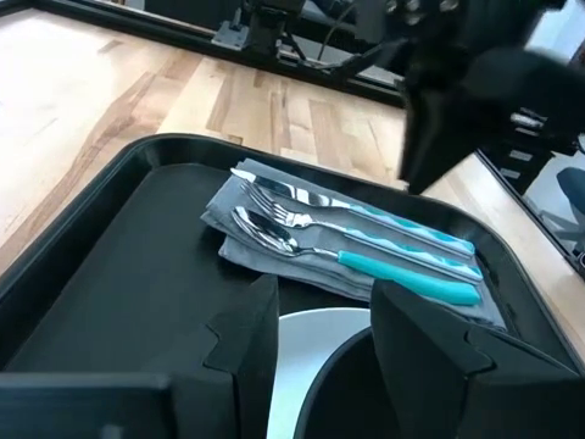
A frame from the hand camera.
am i right that the spot at pixel <567, 282> is further from camera than the spot at pixel <196, 234> yes
am i right that the spot at pixel <414, 21> is further from camera than the cutlery @ <384, 238> no
am i right that the spot at pixel <121, 268> is further from camera than the spot at pixel <89, 106> no
